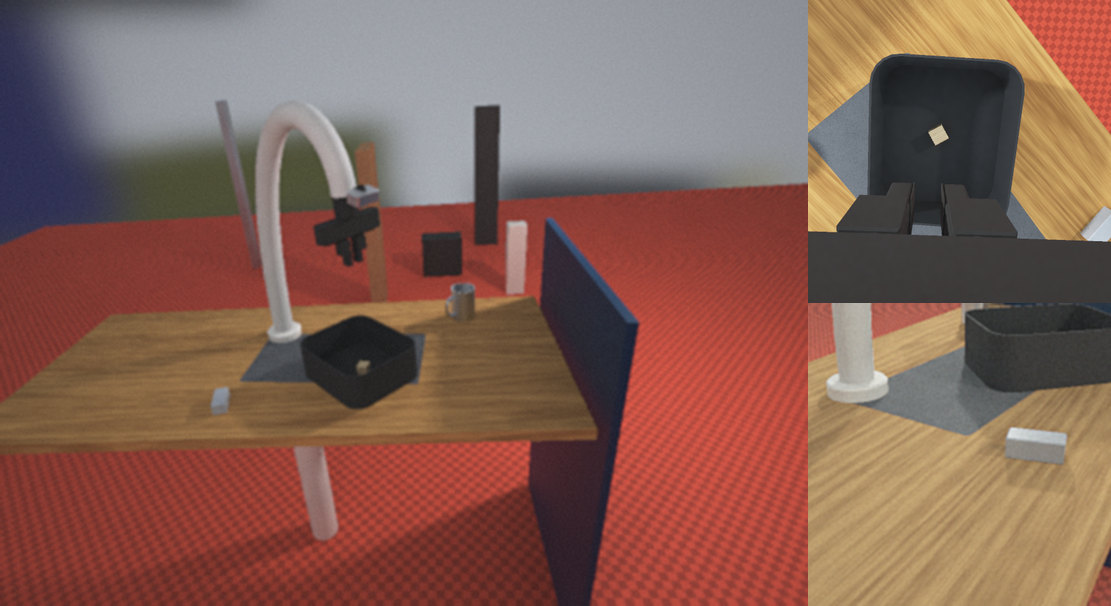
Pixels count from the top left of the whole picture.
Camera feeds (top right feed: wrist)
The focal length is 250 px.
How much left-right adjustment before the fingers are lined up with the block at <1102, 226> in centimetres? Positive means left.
-29.2

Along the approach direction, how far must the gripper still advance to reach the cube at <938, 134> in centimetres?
25.3

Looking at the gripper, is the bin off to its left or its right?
right

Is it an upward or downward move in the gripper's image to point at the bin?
up

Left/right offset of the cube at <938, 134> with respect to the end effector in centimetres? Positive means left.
-1.4

